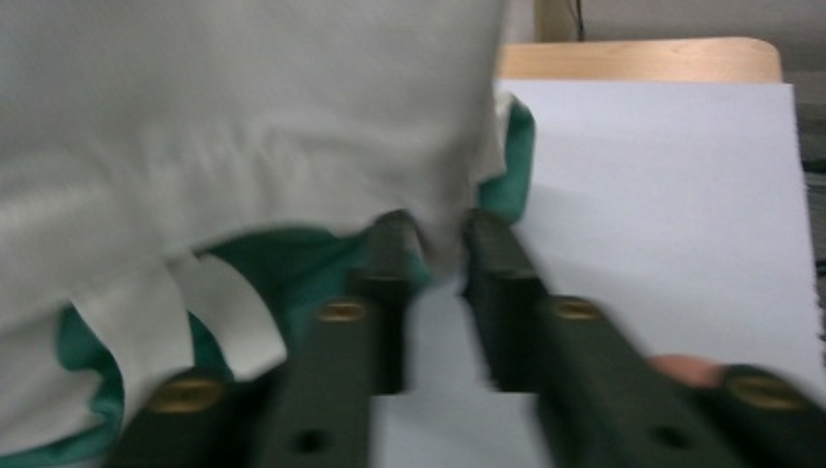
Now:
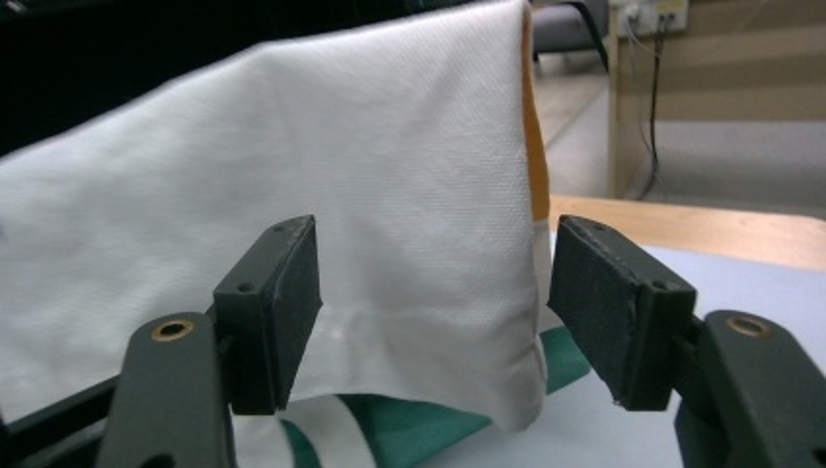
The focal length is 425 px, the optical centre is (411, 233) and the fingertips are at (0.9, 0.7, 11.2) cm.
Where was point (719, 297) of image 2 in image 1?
[654, 121]
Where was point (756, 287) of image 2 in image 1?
[689, 106]
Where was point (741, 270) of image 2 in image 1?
[675, 92]
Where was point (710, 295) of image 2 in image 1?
[644, 121]
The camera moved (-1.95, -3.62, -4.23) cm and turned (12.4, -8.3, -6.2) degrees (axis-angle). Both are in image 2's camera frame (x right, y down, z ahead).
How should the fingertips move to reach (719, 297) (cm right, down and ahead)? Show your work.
In image 1: (654, 121)
Lens distortion: small
Corrected for the turn = (654, 121) rotated by (-12.4, 8.3, 6.2) degrees = (742, 241)
Disparity in y = 241 - 297 = -56 px
Pixels from centre = 241 - 233 = 8 px
Depth = (focal length * move down - pixels from centre * move ahead) / disparity = (425 * (-3.62) - 8 * (-4.23)) / (-56) = (-1538.5 - (-33.84)) / (-56) = -1504.66 / (-56) = 26.9 cm
Right of the camera: about 19.7 cm
Down from the camera: about 4.1 cm
Offset = (right, down, depth) - fingertips = (19.7, 4.1, 26.9) - (0.9, 0.7, 11.2) = (18.8, 3.4, 15.7) cm
If I closed now, would that point be between the fingertips? no
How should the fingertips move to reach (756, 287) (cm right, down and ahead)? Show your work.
In image 1: (689, 106)
Lens distortion: small
Corrected for the turn = (689, 106) rotated by (-12.4, 8.3, 6.2) degrees = (783, 229)
Disparity in y = 229 - 287 = -58 px
Pixels from centre = 229 - 233 = -4 px
Depth = (focal length * move down - pixels from centre * move ahead) / disparity = (425 * (-3.62) - (-4) * (-4.23)) / (-58) = (-1538.5 - 16.92) / (-58) = -1555.42 / (-58) = 26.8 cm
Right of the camera: about 22.0 cm
Down from the camera: about 3.5 cm
Offset = (right, down, depth) - fingertips = (22.0, 3.5, 26.8) - (0.9, 0.7, 11.2) = (21.1, 2.8, 15.6) cm
If I closed now, would that point be between the fingertips? no
